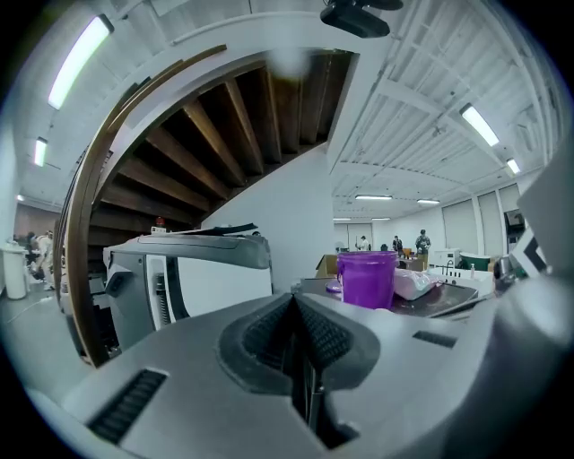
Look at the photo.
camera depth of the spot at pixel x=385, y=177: 2.72 m
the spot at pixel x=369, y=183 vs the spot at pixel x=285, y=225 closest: the spot at pixel x=285, y=225
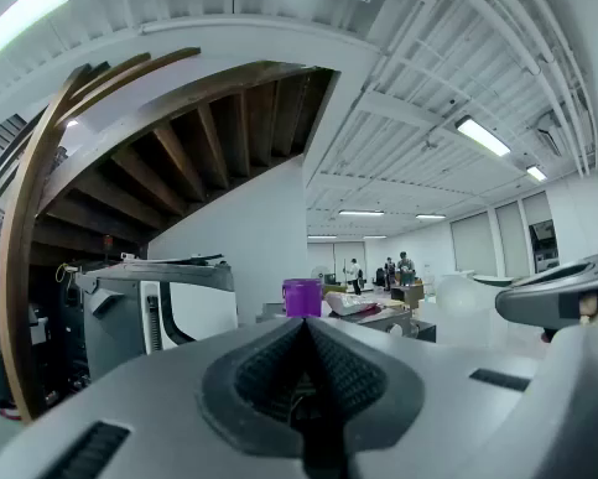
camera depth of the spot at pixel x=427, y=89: 1.27 m
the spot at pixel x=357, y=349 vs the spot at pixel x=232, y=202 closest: the spot at pixel x=357, y=349
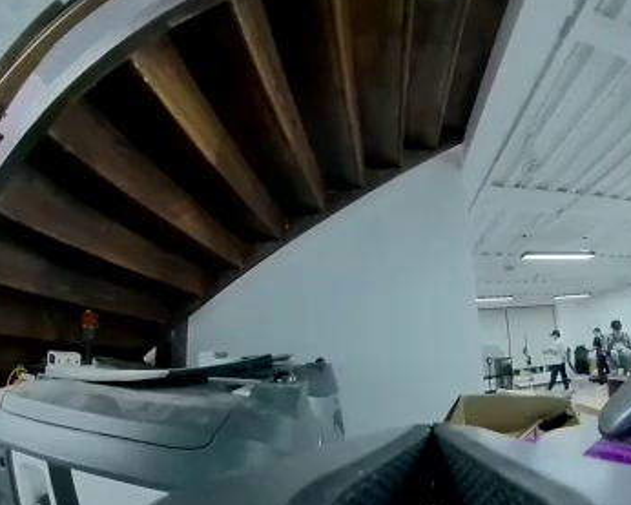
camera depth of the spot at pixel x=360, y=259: 1.58 m
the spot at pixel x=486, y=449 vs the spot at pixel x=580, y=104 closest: the spot at pixel x=486, y=449
